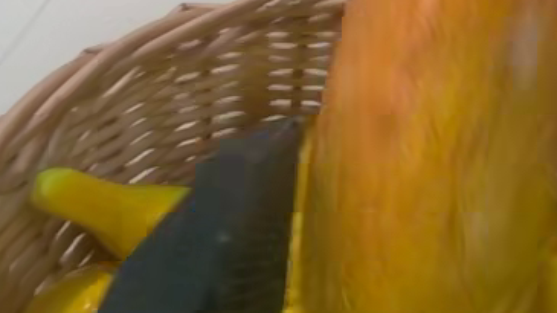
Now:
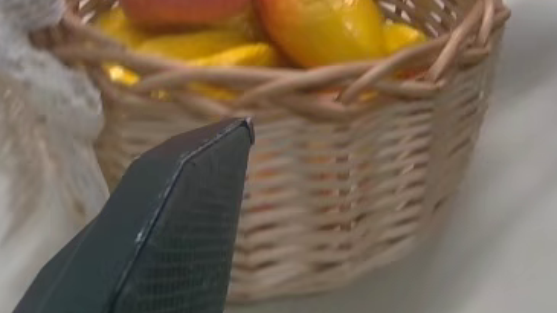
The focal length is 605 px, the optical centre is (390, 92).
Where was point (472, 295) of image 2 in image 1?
out of view
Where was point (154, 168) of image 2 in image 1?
on the gripper
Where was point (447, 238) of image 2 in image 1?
out of view
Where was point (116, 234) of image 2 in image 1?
on the gripper
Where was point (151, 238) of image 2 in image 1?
on the gripper
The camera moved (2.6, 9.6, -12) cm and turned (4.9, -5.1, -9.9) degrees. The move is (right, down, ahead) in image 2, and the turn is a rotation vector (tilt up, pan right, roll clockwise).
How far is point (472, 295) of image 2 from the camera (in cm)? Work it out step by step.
Same point in image 1: out of view, so can't triangulate
Depth ≈ 24.1 cm
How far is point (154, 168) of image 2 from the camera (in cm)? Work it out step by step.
Same point in image 1: it moves with the camera, so can't triangulate
Depth ≈ 7.4 cm
